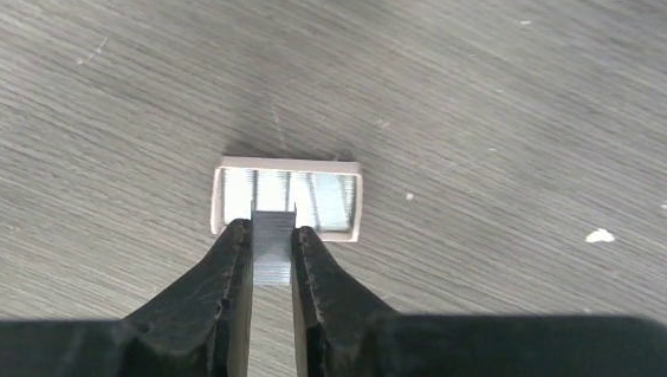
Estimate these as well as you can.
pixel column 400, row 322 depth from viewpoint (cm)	3.5
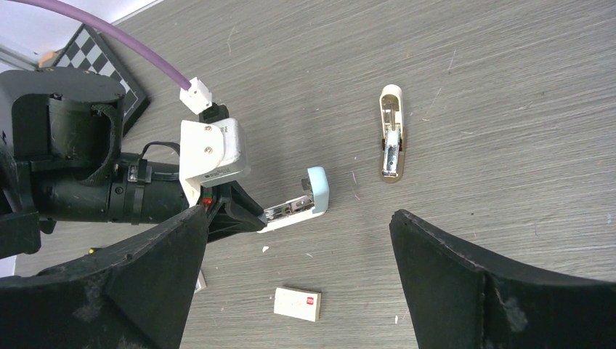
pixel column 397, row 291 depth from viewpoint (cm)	35.1
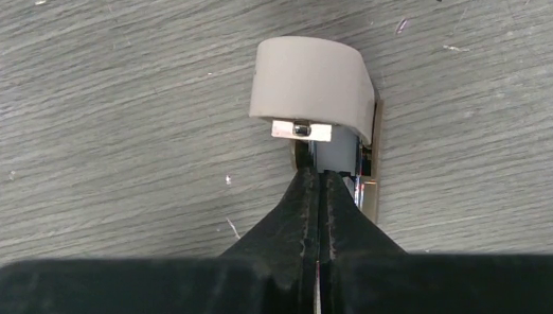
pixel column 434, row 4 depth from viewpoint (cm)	13.5
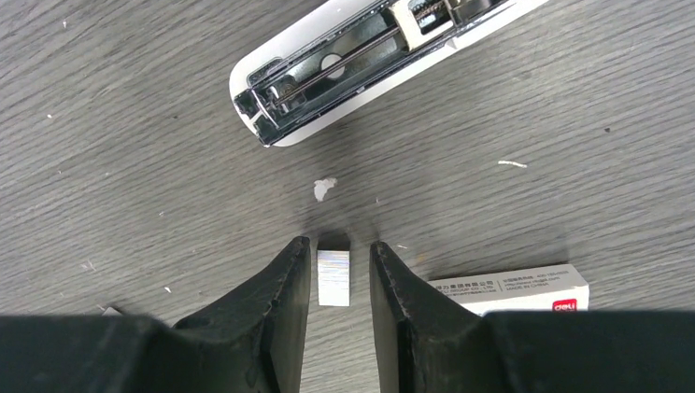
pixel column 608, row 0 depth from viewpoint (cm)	11.3
